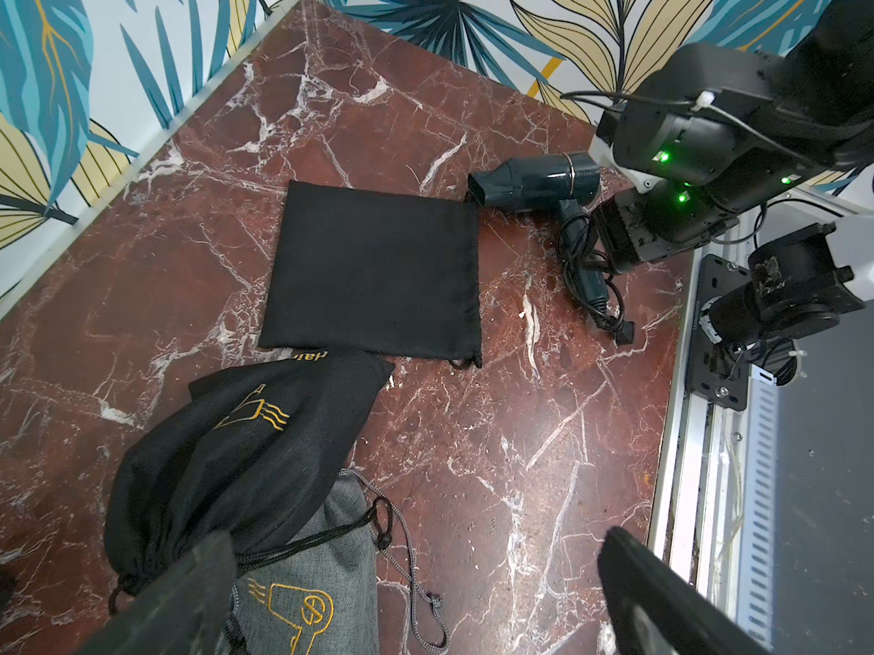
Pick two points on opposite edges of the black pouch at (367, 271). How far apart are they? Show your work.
True span ≈ 24.8 cm
Edges: (274, 263), (478, 282)
Span in pixels = sqrt((478 - 274)^2 + (282 - 263)^2) = 205 px
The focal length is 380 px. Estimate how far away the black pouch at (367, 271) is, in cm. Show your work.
Distance from the camera = focal length * true span / span in pixels = 380 * 24.8 / 205 = 46.0 cm
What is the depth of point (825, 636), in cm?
37.8
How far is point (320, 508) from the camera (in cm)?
29.9
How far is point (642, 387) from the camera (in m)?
0.453
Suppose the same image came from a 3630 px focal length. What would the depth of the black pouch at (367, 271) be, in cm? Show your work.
Distance from the camera = focal length * true span / span in pixels = 3630 * 24.8 / 205 = 439.1 cm
